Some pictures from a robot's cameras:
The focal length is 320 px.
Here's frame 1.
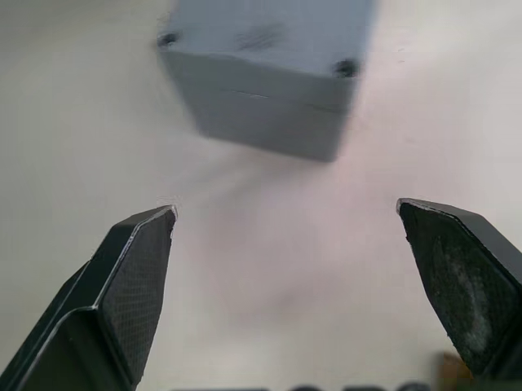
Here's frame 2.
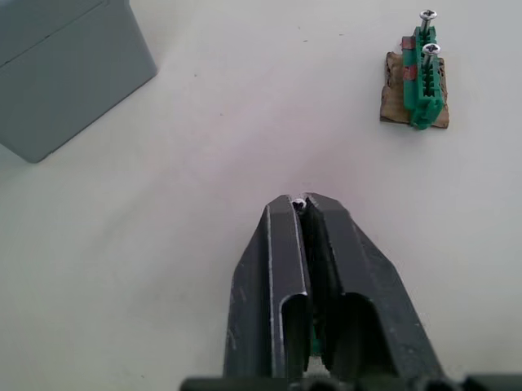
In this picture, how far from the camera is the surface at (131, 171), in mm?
136 millimetres
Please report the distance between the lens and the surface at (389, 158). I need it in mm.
130 millimetres
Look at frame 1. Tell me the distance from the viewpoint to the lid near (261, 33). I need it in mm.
115 millimetres
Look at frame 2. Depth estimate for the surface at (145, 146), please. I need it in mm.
141 millimetres
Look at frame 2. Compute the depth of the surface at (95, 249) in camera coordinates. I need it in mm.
121 millimetres
